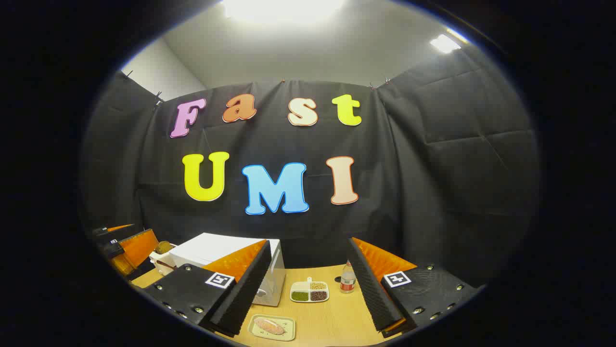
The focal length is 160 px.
From this vantage point, how far off is the small bottle @ (347, 282)? 43.1 centimetres.
Say how much deeper the spot at (400, 78) sits than the spot at (202, 260). 27.0 centimetres.
I'd like the distance from the camera to the spot at (276, 232). 75.5 centimetres.
Work out how much farther the spot at (268, 98) lies from the camera than the spot at (250, 286) does. 73.3 centimetres.
Estimate the distance between the camera and the spot at (237, 132). 76.2 centimetres.
What depth would a depth sensor at the camera report for the spot at (390, 178)? 75.2 centimetres.
Please determine how far apart the spot at (276, 232) and the spot at (202, 260) are. 44.4 centimetres.
